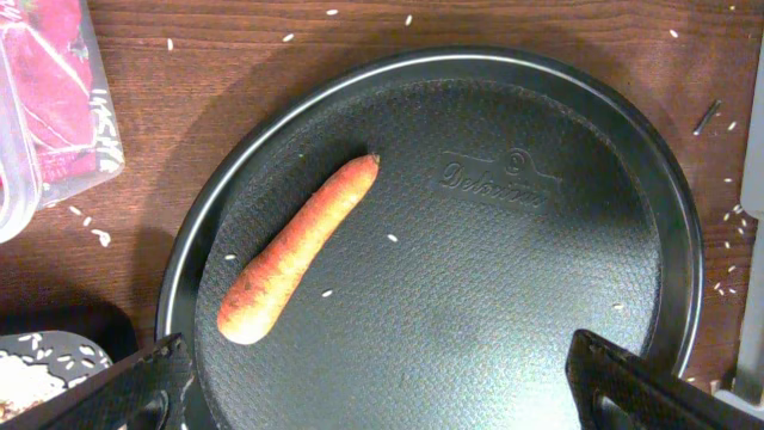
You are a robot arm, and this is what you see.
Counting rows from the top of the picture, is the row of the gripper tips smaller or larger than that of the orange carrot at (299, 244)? larger
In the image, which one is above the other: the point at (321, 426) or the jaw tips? the jaw tips
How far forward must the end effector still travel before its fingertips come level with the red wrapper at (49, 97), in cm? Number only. 12
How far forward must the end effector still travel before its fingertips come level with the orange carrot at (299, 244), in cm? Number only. 12
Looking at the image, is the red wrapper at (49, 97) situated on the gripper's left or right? left
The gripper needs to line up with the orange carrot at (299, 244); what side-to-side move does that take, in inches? 2 left
